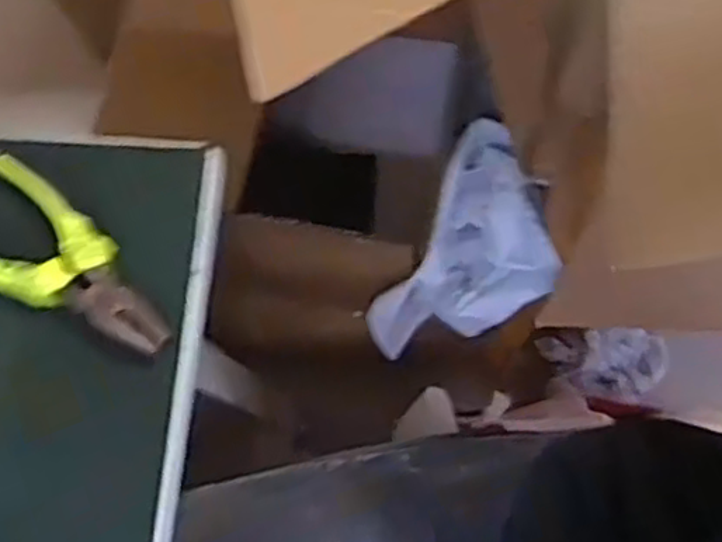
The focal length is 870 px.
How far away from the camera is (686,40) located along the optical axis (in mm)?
401

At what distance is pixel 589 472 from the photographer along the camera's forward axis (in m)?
0.508

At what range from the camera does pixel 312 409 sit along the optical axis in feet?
3.658

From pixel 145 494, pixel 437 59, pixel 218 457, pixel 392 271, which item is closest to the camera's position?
pixel 145 494

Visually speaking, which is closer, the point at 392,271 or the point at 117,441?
the point at 117,441

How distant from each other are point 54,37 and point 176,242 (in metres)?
1.261

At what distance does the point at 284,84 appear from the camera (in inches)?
17.80

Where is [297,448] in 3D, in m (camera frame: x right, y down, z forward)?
(-0.078, 0.225, 1.130)

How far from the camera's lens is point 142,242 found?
1.552 feet

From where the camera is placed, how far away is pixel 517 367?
1.159m

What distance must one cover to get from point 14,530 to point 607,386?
2.668 ft

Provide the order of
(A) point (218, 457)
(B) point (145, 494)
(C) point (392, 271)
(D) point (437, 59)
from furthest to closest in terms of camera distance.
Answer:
(A) point (218, 457) > (D) point (437, 59) > (C) point (392, 271) > (B) point (145, 494)

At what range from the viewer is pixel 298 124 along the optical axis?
92.5 cm

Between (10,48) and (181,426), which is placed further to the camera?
(10,48)

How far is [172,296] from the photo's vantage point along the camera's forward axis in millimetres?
463

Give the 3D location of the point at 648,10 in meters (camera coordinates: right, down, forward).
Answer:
(0.133, -0.121, 0.392)

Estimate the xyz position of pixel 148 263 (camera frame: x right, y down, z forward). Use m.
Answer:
(-0.108, -0.004, 0.468)

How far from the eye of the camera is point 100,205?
0.478 m

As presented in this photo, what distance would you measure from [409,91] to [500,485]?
1.515 feet

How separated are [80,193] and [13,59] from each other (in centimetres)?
122.4

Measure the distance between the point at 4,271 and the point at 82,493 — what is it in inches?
4.65

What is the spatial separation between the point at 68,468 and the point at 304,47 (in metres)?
0.243

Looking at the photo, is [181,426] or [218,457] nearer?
[181,426]
